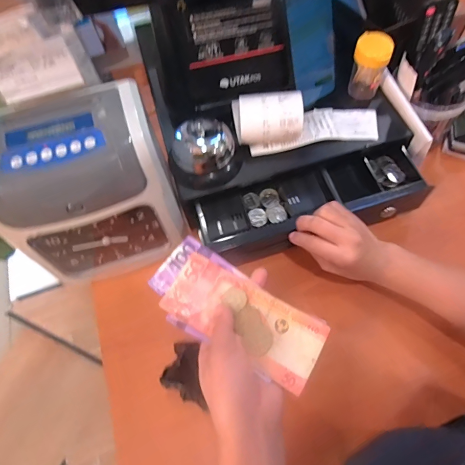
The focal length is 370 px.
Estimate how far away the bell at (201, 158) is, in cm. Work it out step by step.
Edge pixels: (170, 161), (241, 161)
True span ≈ 9.2 cm
Span in the image = 241 - 170 = 71 px
Depth = focal length × true span / span in the image = 370 × 9.2 / 71 = 47.9 cm
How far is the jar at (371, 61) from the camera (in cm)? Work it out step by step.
Edge pixels: (378, 30), (360, 100)
True span ≈ 10.0 cm
Span in the image = √((378 - 360)² + (100 - 30)²) = 72 px
Depth = focal length × true span / span in the image = 370 × 10.0 / 72 = 51.4 cm
